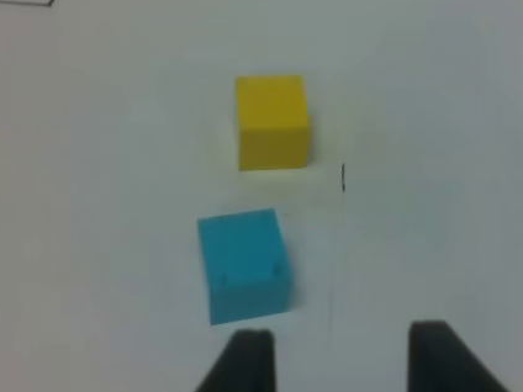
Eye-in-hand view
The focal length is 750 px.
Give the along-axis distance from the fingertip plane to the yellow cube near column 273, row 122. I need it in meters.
About 0.300 m.
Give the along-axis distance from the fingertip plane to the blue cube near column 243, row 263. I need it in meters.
About 0.221 m.
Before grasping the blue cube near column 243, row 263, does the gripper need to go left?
Yep.
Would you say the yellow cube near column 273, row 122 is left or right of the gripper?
Left.
